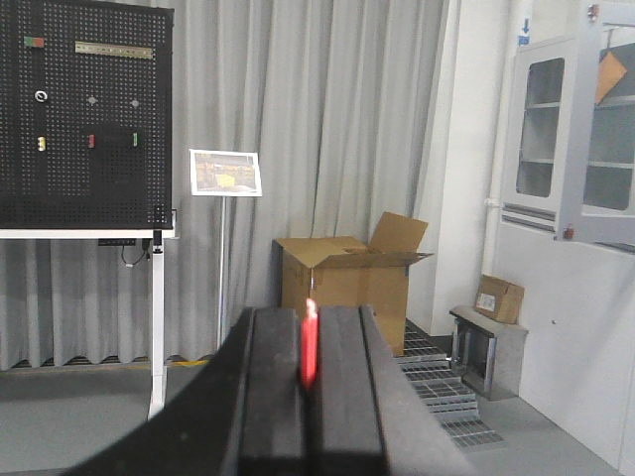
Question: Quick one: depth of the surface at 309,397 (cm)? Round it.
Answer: It's roughly 8 centimeters from the lens.

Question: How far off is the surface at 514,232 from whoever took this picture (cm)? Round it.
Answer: Around 252 centimeters.

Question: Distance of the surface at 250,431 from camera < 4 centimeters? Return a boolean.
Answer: False

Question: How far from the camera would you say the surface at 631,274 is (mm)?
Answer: 1873 millimeters from the camera.

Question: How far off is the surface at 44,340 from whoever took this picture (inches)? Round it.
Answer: Its depth is about 94 inches.

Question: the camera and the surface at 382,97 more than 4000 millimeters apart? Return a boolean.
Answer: False

